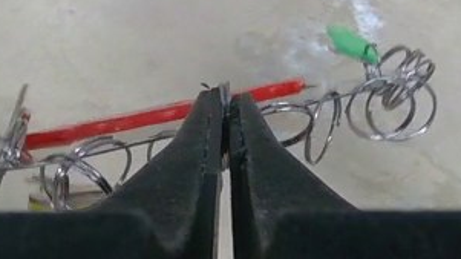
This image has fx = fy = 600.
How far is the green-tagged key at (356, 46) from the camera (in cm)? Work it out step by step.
Physical size ≈ 3.8 cm
Endpoints: (326, 32), (377, 57)
Apparent size = sqrt((377 - 326)^2 + (57 - 32)^2) = 57 px
Depth = focal length * physical size / apparent size = 600 * 3.8 / 57 = 40.0 cm
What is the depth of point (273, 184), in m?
0.089
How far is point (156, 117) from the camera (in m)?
0.394
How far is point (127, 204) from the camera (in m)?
0.081
